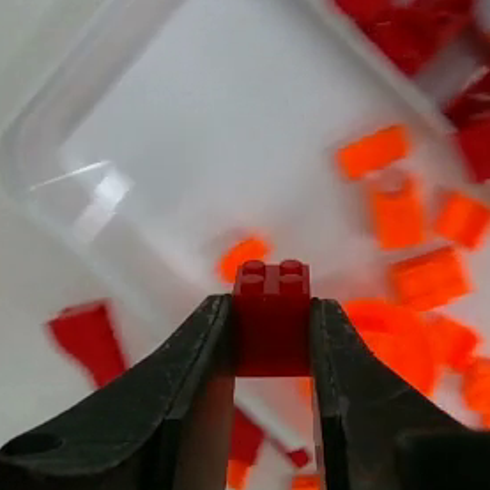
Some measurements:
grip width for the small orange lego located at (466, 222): 2 centimetres
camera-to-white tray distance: 24 centimetres
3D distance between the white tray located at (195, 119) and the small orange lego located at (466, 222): 10 centimetres
